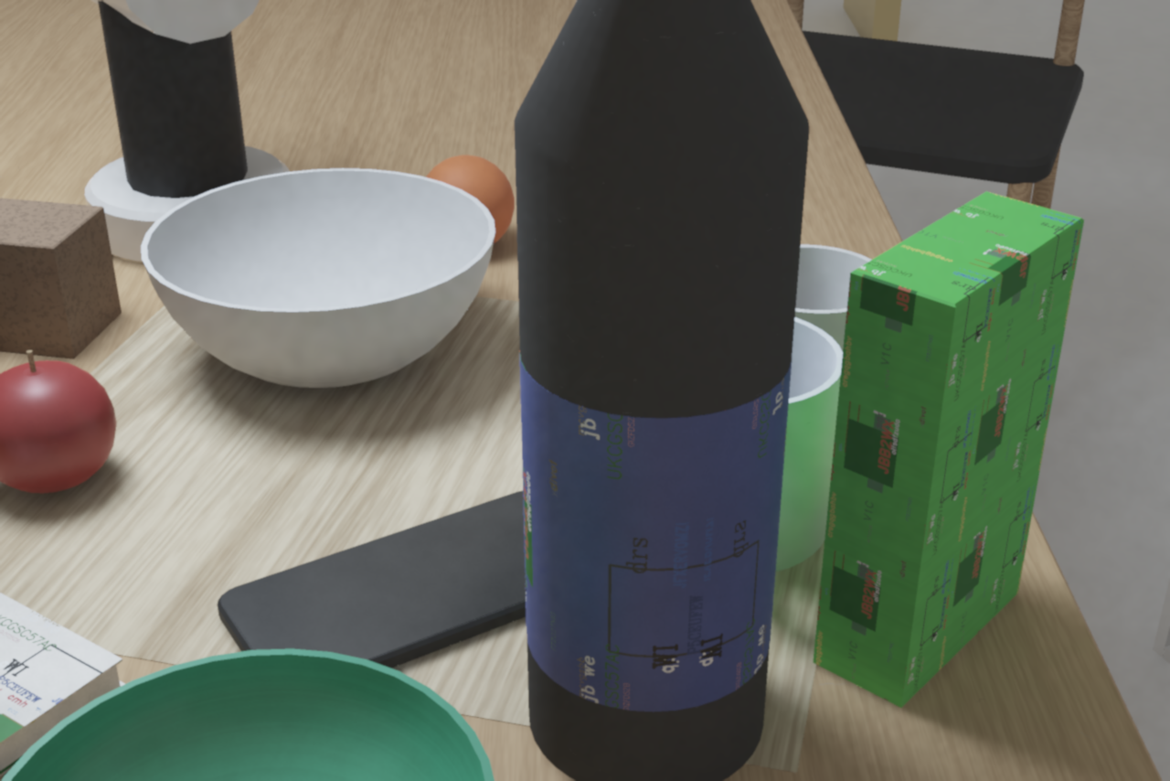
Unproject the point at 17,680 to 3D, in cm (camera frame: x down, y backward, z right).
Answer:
(10.8, -56.2, -21.1)

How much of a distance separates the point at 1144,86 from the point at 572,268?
3.278 metres

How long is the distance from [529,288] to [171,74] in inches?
19.52

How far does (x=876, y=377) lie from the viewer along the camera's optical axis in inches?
20.36

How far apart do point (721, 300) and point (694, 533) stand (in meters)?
0.081

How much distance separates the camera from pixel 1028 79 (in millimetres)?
1994

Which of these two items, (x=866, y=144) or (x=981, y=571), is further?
(x=866, y=144)

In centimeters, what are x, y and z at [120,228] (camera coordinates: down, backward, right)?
(-9.7, -90.1, -27.7)

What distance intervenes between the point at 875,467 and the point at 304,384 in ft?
1.090

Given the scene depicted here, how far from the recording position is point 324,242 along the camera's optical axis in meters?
0.862

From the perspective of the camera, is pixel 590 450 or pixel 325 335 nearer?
pixel 590 450

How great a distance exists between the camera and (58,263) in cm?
78.2

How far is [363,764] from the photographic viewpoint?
0.522 meters

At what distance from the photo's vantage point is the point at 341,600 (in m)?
0.614

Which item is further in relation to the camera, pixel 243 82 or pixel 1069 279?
pixel 243 82

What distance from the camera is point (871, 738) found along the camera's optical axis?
21.90 inches

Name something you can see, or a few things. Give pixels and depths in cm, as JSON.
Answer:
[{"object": "phone", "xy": [392, 591], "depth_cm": 61.9}, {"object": "box", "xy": [940, 437], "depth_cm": 51.1}]

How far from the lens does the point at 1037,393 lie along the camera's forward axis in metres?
0.569
